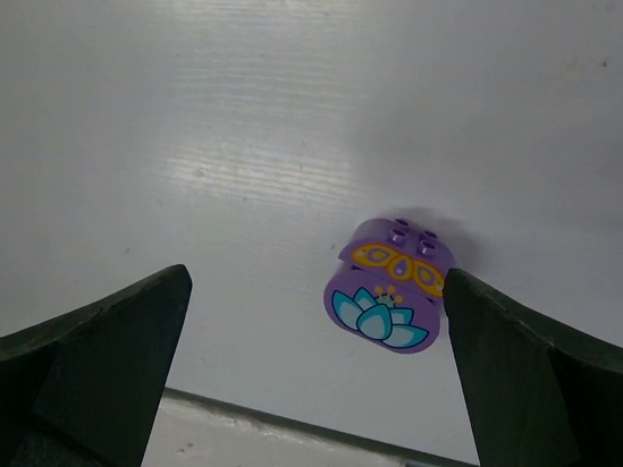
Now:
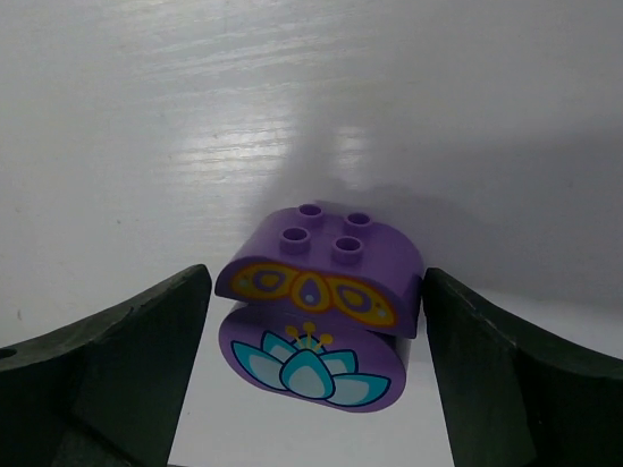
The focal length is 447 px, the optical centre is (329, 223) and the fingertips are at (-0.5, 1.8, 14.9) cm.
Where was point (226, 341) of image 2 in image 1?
[330, 290]
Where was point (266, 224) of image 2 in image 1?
[370, 224]
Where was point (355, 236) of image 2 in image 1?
[431, 242]
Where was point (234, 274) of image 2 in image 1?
[357, 247]
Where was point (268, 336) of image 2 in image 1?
[361, 290]
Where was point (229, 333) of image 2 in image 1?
[335, 285]
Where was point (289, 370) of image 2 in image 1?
[366, 316]
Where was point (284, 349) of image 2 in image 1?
[368, 301]
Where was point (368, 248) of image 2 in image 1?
[438, 251]
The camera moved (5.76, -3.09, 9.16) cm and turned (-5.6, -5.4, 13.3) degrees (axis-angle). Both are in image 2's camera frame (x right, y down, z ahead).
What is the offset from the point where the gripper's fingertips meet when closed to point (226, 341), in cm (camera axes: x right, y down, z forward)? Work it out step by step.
Match in image 1: (330, 290)
Lens distortion: small
Without the rotation = (330, 290) rotated by (5.6, 5.4, -13.3) degrees = (382, 240)
Parallax in x = 382 - 226 = 156 px
Pixels from centre = 382 - 329 = 53 px
Depth = (focal length · move right - pixels from centre · move ahead) / parallax = (447 · 5.76 - 53 · 9.16) / 156 = (2574.72 - 485.48) / 156 = 2089.24 / 156 = 13.4 cm
Right of the camera = (x - centre x) · depth / focal length = (226 - 329) · 13.4 / 447 = -3.1 cm
Down from the camera = (y - centre y) · depth / focal length = (341 - 223) · 13.4 / 447 = 3.5 cm
From the fingertips = (right, down, depth) - fingertips = (-3.1, 3.5, 13.4) - (-0.5, 1.8, 14.9) = (-2.6, 1.7, -1.5) cm
If I closed now, would that point be between the fingertips? maybe
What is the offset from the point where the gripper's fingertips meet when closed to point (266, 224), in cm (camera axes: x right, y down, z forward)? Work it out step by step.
Match in image 1: (370, 224)
Lens distortion: small
Without the rotation = (370, 224) rotated by (5.6, 5.4, -13.3) degrees = (407, 166)
Parallax in x = 407 - 266 = 141 px
Pixels from centre = 407 - 329 = 78 px
Depth = (focal length · move right - pixels from centre · move ahead) / parallax = (447 · 5.76 - 78 · 9.16) / 141 = (2574.72 - 714.48) / 141 = 1860.24 / 141 = 13.2 cm
Right of the camera = (x - centre x) · depth / focal length = (266 - 329) · 13.2 / 447 = -1.9 cm
Down from the camera = (y - centre y) · depth / focal length = (224 - 223) · 13.2 / 447 = 0.0 cm
From the fingertips = (right, down, depth) - fingertips = (-1.9, 0.0, 13.2) - (-0.5, 1.8, 14.9) = (-1.4, -1.8, -1.7) cm
If I closed now, would that point be between the fingertips? no
